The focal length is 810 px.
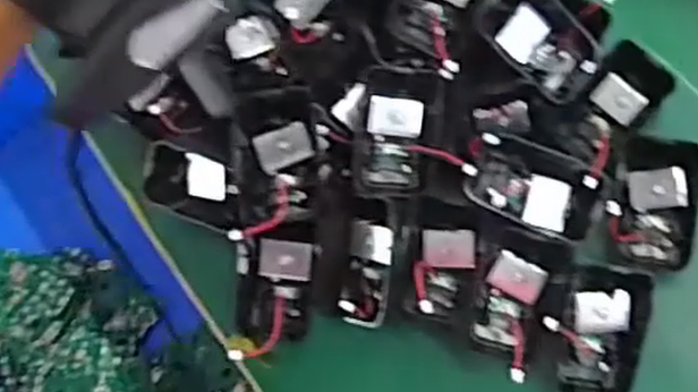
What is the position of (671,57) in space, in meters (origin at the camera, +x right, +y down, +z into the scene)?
(0.205, -0.087, 0.485)

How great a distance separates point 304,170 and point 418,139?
0.064 m

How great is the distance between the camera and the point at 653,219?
42.3 cm

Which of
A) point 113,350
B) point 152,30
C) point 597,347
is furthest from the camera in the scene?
point 113,350

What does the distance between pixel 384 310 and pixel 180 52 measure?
0.200m

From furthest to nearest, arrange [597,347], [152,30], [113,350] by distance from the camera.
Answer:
1. [113,350]
2. [597,347]
3. [152,30]

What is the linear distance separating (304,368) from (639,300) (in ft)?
0.594

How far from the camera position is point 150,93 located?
50.5 centimetres

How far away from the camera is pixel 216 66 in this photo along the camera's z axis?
495 mm

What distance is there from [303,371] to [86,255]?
21.11 inches

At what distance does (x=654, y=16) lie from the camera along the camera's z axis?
1.586 feet

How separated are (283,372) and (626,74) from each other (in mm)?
247

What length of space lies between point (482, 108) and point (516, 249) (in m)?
0.078

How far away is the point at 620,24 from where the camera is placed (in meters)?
0.496

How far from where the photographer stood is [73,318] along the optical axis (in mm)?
896

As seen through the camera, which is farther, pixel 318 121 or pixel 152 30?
pixel 318 121

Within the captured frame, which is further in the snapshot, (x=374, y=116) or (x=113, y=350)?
(x=113, y=350)

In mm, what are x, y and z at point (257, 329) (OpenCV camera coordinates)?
(-47, 71, 469)

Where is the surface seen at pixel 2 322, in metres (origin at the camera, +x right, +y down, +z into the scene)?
(-0.344, 0.124, 0.920)

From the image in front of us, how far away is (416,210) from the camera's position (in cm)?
43.6

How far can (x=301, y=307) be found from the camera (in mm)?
458

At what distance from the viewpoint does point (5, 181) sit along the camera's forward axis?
989 millimetres
